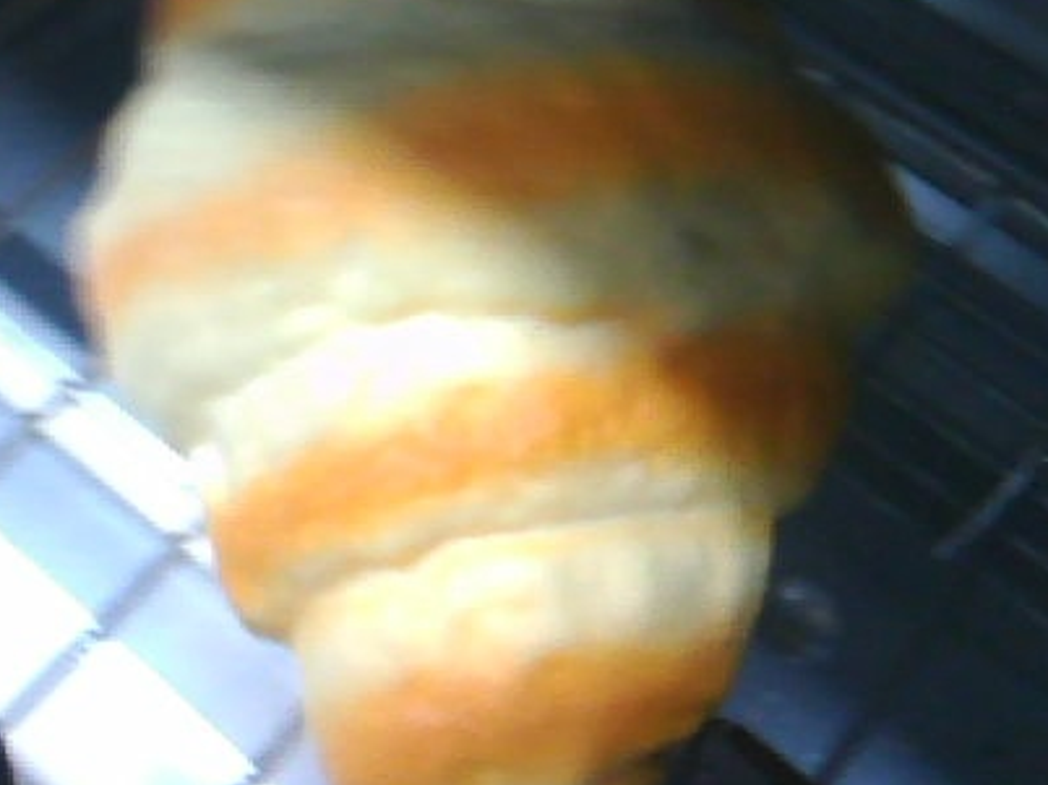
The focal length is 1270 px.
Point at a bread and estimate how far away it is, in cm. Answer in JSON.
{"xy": [488, 256], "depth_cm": 11.2}
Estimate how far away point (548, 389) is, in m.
0.113
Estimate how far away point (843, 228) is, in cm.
13.0
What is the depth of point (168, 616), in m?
0.184
